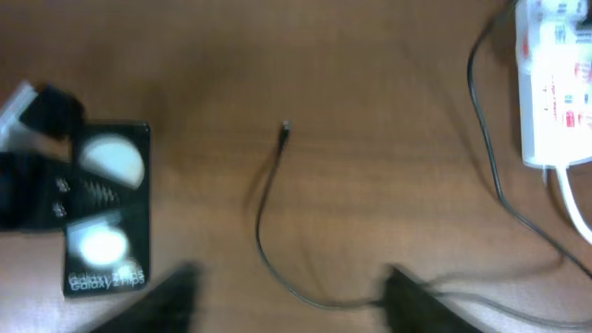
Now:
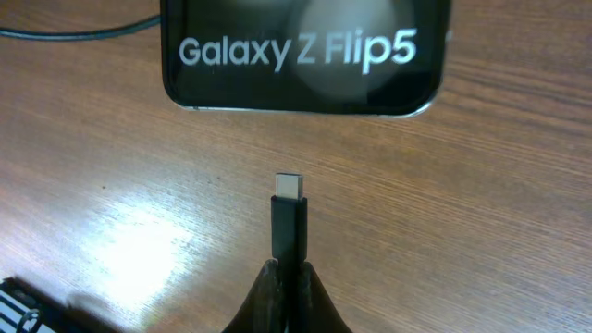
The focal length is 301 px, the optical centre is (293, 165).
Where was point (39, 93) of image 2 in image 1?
out of view
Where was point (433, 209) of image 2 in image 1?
[226, 222]
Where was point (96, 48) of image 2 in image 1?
out of view
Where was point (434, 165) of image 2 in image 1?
[222, 196]
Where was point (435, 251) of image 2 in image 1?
[232, 247]
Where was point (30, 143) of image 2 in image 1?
out of view
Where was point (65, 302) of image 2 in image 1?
out of view
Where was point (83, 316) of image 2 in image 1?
out of view
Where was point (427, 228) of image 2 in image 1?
[225, 235]
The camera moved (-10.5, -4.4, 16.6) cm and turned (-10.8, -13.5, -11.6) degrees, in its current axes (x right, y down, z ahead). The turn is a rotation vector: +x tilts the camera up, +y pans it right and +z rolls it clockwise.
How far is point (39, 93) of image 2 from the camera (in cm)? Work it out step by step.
Same point in image 1: out of view, so can't triangulate
Depth by eye ~ 38.4 cm
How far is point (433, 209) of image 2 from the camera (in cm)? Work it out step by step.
Same point in image 1: (226, 222)
Lens distortion: small
Without the rotation = (226, 222) rotated by (10.8, 13.5, 11.6) degrees = (294, 157)
Parallax in x = 294 - 433 = -139 px
Pixels from centre = 294 - 293 = 1 px
Depth = (focal length * move right - pixels from centre * move ahead) / parallax = (301 * (-10.5) - 1 * 16.6) / (-139) = (-3160.5 - 16.6) / (-139) = -3177.1 / (-139) = 22.9 cm
